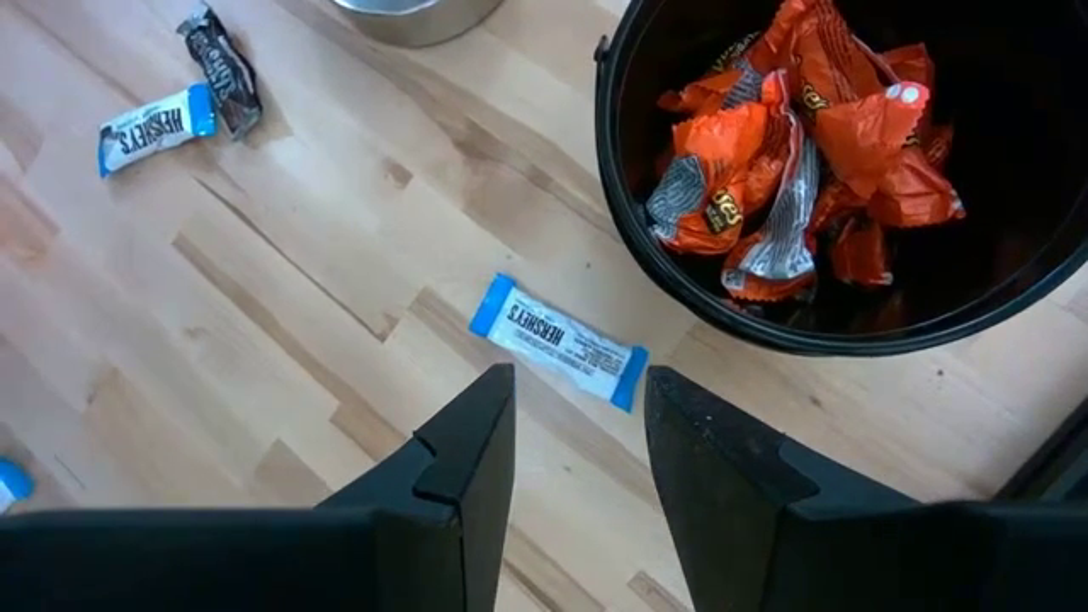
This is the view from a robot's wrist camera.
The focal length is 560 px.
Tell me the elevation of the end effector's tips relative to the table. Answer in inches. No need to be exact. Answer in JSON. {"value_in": 7}
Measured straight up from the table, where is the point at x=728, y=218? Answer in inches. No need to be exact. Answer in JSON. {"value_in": 4}
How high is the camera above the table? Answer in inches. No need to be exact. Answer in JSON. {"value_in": 11}
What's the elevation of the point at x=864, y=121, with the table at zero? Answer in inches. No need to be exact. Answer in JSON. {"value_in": 3}
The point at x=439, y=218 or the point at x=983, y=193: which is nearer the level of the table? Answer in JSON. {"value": "point at x=439, y=218"}
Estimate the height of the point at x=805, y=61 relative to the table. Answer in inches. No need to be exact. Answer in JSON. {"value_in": 3}
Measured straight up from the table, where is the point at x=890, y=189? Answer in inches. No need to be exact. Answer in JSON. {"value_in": 3}
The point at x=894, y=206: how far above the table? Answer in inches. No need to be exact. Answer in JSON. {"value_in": 3}
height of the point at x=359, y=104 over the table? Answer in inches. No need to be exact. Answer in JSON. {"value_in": 0}
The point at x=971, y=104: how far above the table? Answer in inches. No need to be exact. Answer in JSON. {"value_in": 2}
